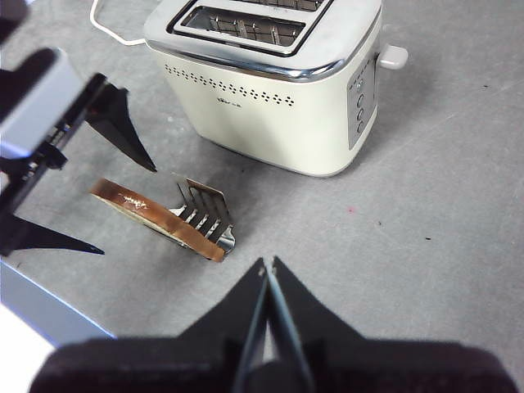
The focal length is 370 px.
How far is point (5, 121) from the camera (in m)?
0.225
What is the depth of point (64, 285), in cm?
47.9
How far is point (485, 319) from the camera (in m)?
0.359
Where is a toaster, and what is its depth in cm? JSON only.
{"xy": [272, 78], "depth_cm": 34.5}
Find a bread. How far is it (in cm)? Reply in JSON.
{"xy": [142, 209], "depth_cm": 33.2}
